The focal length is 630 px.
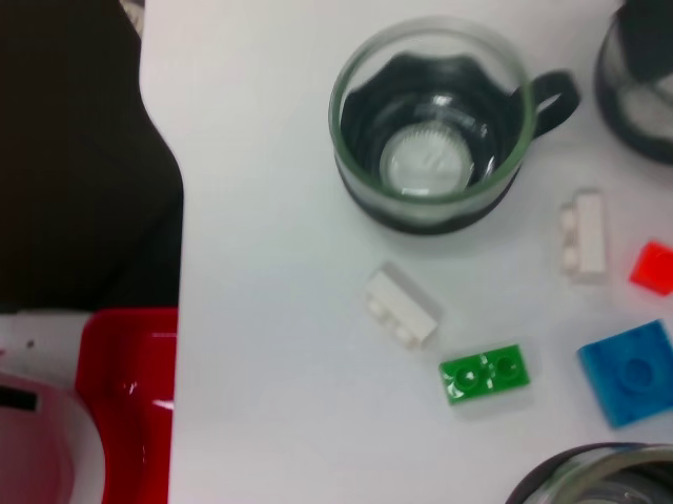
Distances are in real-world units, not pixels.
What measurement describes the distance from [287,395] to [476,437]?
0.253ft

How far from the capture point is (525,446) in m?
0.249

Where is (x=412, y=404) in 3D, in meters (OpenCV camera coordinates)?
(0.028, 0.060, 0.256)

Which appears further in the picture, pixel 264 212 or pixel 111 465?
pixel 111 465

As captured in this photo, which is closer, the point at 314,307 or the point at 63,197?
the point at 314,307

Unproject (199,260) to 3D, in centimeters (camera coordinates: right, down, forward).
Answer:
(-6.3, 0.2, 28.1)

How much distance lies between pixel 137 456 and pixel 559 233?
0.648 meters

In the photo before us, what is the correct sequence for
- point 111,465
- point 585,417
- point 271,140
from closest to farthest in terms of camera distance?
1. point 585,417
2. point 271,140
3. point 111,465

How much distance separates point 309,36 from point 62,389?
57.2 cm

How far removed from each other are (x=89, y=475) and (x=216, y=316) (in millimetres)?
540

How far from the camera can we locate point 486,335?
262mm

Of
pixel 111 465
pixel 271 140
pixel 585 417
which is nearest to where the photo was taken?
pixel 585 417

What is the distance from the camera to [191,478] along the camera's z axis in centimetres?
25.5

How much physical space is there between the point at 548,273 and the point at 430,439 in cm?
8.4

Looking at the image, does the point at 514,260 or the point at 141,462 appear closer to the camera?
the point at 514,260

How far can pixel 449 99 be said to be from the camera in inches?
10.69

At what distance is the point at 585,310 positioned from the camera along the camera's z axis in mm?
262

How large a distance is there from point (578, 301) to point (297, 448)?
129mm

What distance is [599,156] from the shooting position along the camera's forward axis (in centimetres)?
27.9

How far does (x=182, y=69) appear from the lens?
308 mm

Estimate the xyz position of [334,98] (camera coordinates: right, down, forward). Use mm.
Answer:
(-3, -61, 248)

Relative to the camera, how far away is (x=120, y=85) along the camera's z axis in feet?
2.550

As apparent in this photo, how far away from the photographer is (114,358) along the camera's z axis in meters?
0.797
